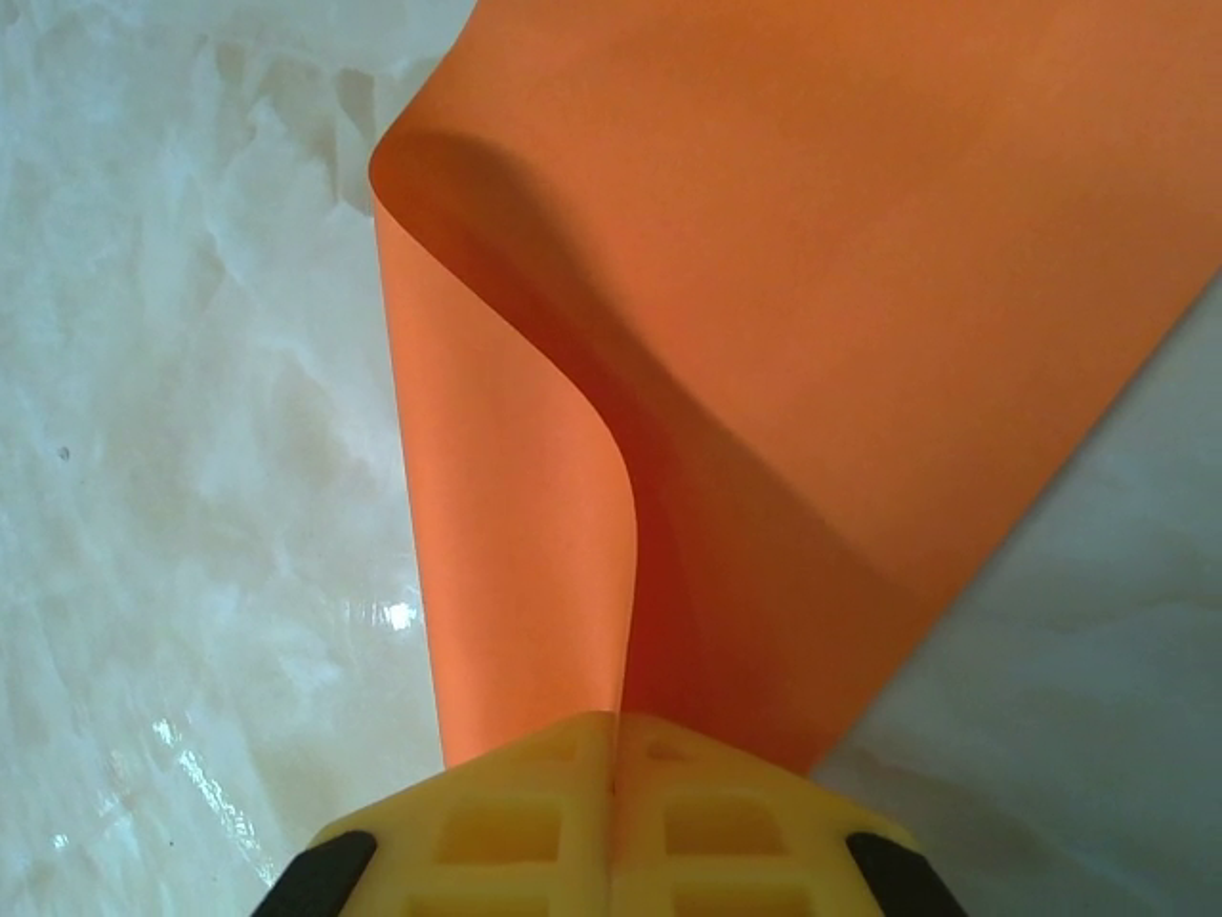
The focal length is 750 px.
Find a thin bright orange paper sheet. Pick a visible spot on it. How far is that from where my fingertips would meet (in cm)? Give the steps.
Where the fingertips would meet: at (616, 750), depth: about 9.3 cm
Thin bright orange paper sheet: at (770, 287), depth: about 8.5 cm
Forward = object depth - fingertip depth = 8.5 - 9.3 = -0.8 cm
Right of the fingertips: about 1.7 cm
Down from the fingertips: about -5.6 cm
Straight-line distance = sqrt(forward^2 + right^2 + down^2) = sqrt((-0.8)^2 + 1.7^2 + (-5.6)^2) = 5.9 cm
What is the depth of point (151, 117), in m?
0.15
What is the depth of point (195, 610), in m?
0.15
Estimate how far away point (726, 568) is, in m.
0.09
